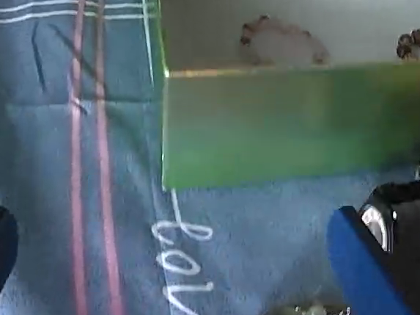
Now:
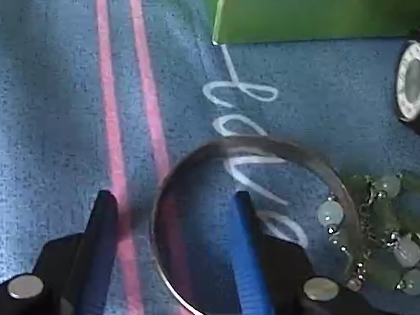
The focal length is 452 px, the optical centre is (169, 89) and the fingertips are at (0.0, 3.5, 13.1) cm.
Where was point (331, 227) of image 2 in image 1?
out of view
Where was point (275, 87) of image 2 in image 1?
[211, 227]
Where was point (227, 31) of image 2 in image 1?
[174, 180]
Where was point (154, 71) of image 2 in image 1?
[114, 213]
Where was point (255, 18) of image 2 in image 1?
[200, 168]
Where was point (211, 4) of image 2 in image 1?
[160, 160]
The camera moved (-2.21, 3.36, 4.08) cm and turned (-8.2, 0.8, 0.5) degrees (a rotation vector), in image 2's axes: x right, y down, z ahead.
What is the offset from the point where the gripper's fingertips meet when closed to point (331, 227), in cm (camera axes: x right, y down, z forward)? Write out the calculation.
Same point in image 1: out of view, so can't triangulate
Depth ≈ 12.8 cm
Right of the camera ≈ 5.0 cm
Down from the camera ≈ 4.2 cm
From the fingertips = (right, down, depth) − fingertips = (5.0, 4.2, 12.8) − (0.0, 3.5, 13.1) = (5.0, 0.7, -0.3) cm
Would the fingertips close on that exact spot? no
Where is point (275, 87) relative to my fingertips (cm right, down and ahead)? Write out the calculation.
Same point in image 1: (211, 227)
Lens distortion: small
Corrected for the turn = (211, 227) rotated by (8.2, -0.8, -0.5) degrees = (204, 158)
Shift in x = 204 − 275 = -71 px
Pixels from centre = 204 − 169 = 35 px
Depth = (focal length × move right − pixels from centre × move ahead) ÷ shift = (452 × (-2.21) − 35 × 4.08) ÷ (-71) = (-998.92 − 142.8) ÷ (-71) = -1141.72 ÷ (-71) = 16.1 cm
Right of the camera = (x − centre x) × depth ÷ focal length = (275 − 169) × 16.1 ÷ 452 = 3.8 cm
Down from the camera = (y − centre y) × depth ÷ focal length = (87 − 89) × 16.1 ÷ 452 = -0.1 cm
From the fingertips = (right, down, depth) − fingertips = (3.8, -0.1, 16.1) − (0.0, 3.5, 13.1) = (3.8, -3.6, 3.0) cm
Would the fingertips close on that exact spot? no
